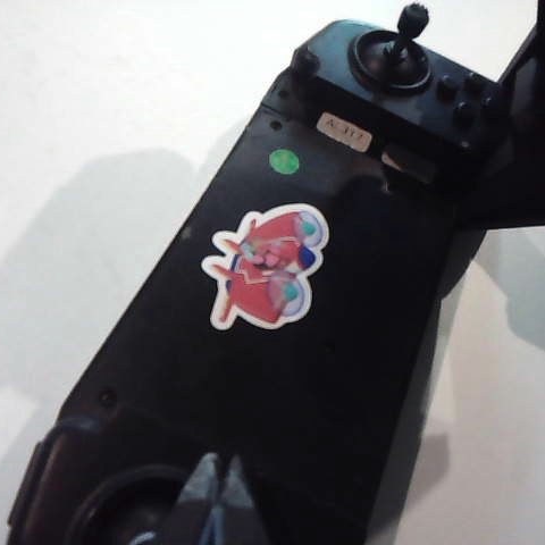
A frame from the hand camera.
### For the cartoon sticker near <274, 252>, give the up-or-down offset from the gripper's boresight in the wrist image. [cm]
0.9 up

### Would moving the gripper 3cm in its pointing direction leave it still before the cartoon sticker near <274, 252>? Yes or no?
yes

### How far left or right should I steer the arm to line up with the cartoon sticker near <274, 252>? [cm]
0.9 to the right

